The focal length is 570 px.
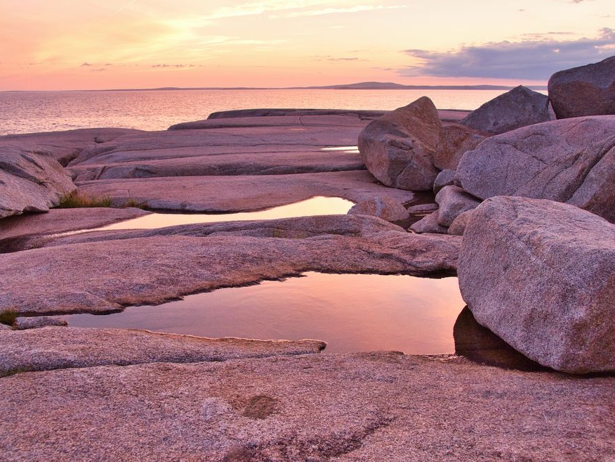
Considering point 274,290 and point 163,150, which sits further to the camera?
point 163,150

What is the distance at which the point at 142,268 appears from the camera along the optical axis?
6.75m

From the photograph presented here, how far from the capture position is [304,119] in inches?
1461

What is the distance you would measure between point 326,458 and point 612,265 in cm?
251

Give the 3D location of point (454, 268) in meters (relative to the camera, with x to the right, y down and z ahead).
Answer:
(1.84, 0.47, 7.07)

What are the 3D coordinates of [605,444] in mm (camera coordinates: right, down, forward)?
(1666, 1193, 3164)

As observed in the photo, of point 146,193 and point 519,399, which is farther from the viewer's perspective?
point 146,193

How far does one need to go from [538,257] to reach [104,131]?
30220 mm

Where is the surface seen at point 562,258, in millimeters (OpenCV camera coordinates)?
(1953, 209, 4319)

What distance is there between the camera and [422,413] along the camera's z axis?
139 inches

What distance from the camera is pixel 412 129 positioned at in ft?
53.2

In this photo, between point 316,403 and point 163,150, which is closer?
point 316,403

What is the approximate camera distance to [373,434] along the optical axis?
3283 mm

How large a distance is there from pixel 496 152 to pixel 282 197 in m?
4.84

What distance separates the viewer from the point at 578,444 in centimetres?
317

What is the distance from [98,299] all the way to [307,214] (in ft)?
18.4

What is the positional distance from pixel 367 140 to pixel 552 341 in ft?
39.9

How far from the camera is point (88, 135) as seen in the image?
3018 centimetres

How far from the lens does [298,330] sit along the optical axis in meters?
5.43

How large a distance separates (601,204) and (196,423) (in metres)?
6.79

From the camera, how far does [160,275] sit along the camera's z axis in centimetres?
660

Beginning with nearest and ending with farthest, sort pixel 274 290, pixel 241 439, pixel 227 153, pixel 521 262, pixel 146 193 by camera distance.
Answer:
1. pixel 241 439
2. pixel 521 262
3. pixel 274 290
4. pixel 146 193
5. pixel 227 153

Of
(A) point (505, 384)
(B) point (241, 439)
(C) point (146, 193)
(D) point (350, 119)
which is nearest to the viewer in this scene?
(B) point (241, 439)
